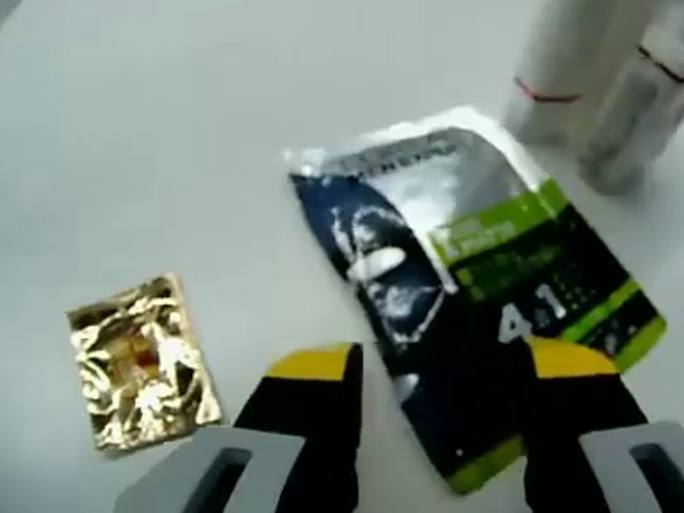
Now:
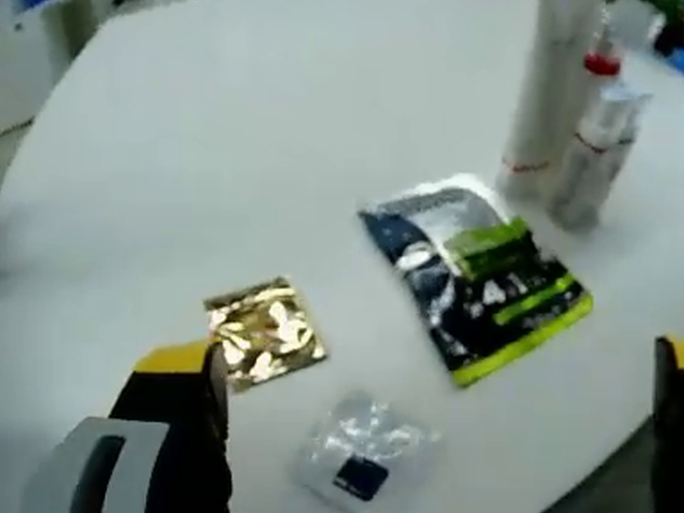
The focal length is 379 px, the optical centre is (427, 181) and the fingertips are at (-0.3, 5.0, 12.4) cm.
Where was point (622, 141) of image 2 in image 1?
out of view
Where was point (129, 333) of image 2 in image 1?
out of view
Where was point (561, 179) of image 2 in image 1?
[605, 118]
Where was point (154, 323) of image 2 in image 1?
[16, 344]
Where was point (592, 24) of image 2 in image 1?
out of view
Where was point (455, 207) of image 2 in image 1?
[449, 163]
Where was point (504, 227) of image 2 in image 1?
[530, 198]
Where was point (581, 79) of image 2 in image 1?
out of view
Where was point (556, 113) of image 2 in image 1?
[605, 17]
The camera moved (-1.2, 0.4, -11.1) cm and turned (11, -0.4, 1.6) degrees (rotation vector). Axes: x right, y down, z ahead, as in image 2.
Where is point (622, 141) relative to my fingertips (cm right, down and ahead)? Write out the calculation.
In image 1: out of view, so can't triangulate
Estimated depth: about 26.1 cm
Right of the camera: about 14.9 cm
Down from the camera: about -3.0 cm
From the fingertips = (right, down, depth) - fingertips = (14.9, -3.0, 26.1) - (-0.3, 5.0, 12.4) = (15.2, -8.0, 13.7) cm
Is that point where the fingertips would close? no
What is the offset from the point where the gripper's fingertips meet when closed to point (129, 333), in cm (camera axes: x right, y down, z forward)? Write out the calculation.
In image 1: out of view, so can't triangulate
Estimated depth: about 17.1 cm
Right of the camera: about -19.2 cm
Down from the camera: about 9.8 cm
From the fingertips = (right, down, depth) - fingertips = (-19.2, 9.8, 17.1) - (-0.3, 5.0, 12.4) = (-18.9, 4.8, 4.7) cm
Is that point where the fingertips would close? no
